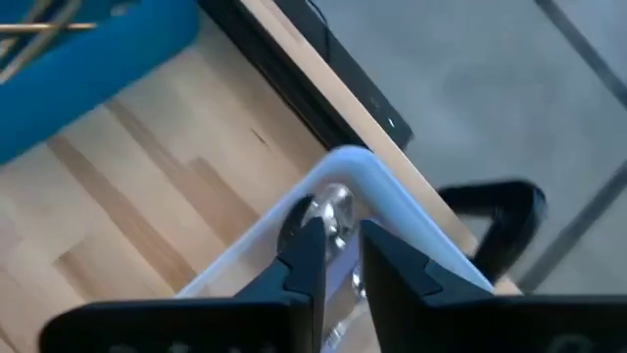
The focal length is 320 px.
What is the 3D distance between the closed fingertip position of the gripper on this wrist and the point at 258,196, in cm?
12.1

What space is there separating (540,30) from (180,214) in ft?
4.913

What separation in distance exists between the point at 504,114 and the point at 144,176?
1.258 m

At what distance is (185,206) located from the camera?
211 millimetres

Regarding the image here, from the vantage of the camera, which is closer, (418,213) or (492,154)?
(418,213)

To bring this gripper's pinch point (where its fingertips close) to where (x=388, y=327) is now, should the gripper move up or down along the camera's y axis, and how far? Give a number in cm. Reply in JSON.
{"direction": "down", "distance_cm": 1.8}

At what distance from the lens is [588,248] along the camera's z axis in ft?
3.826

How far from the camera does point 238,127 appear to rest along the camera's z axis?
220 mm

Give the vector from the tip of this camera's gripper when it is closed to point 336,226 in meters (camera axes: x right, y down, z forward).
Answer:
(0.000, 0.011, 0.080)

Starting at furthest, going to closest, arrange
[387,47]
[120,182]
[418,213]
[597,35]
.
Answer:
1. [597,35]
2. [387,47]
3. [120,182]
4. [418,213]

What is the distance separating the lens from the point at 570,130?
47.09 inches

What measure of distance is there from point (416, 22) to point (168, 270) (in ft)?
3.955

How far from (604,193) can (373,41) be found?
1.046m

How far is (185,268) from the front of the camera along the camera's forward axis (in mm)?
208

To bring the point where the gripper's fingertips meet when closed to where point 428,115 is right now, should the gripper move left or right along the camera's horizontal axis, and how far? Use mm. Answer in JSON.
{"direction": "right", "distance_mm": 373}

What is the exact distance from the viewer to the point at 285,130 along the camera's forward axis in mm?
224

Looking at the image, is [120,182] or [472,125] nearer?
[120,182]

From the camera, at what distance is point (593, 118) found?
1216 mm

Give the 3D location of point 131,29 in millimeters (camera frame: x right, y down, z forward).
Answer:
(-99, -77, 166)

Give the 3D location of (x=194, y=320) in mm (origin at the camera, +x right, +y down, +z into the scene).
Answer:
(-13, 15, 34)

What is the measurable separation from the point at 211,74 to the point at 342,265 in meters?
0.158

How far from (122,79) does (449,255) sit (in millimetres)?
226

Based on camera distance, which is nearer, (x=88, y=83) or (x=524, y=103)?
(x=88, y=83)

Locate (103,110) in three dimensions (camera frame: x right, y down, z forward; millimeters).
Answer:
(-143, -44, 208)

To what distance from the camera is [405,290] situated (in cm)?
6.7

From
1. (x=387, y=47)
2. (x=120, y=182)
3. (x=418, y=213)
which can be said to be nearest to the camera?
(x=418, y=213)

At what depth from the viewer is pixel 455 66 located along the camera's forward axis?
3.758 feet
